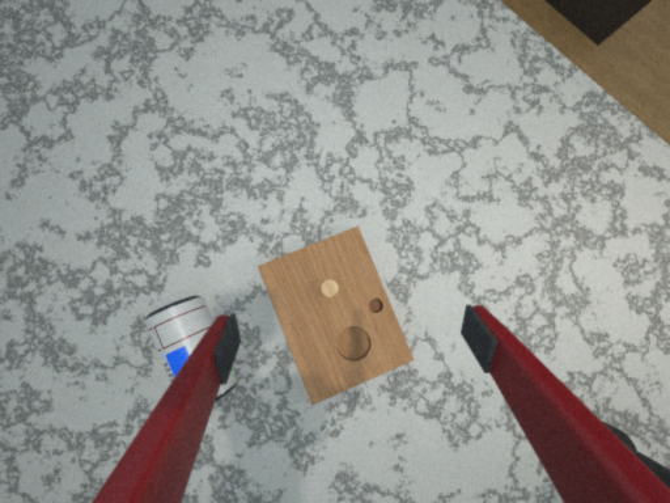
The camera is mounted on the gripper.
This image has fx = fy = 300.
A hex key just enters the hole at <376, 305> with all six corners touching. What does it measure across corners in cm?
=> 2 centimeters
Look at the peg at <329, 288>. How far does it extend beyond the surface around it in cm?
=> 1 centimeter
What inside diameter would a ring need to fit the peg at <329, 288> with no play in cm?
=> 2 centimeters
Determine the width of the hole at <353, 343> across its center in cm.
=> 4 centimeters
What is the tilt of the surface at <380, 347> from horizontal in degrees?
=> 0 deg
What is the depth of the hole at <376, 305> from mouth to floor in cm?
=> 2 centimeters
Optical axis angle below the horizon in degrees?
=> 84 deg
